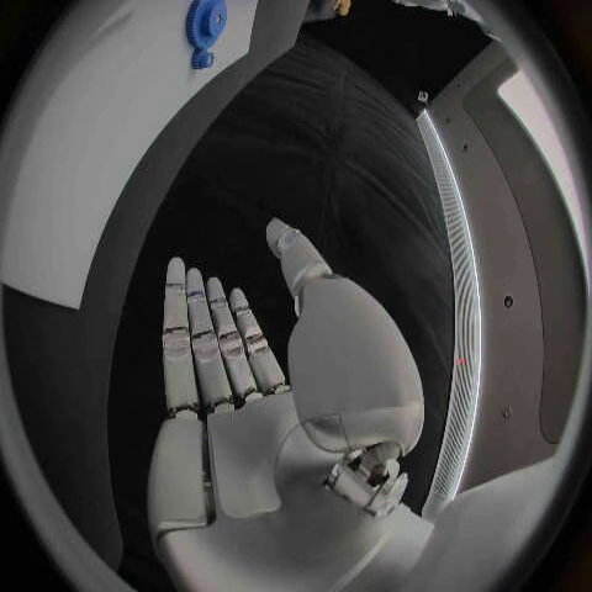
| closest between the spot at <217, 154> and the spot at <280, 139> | The spot at <217, 154>. |
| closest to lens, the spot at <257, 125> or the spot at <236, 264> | The spot at <236, 264>. |
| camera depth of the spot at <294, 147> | 750 millimeters. |
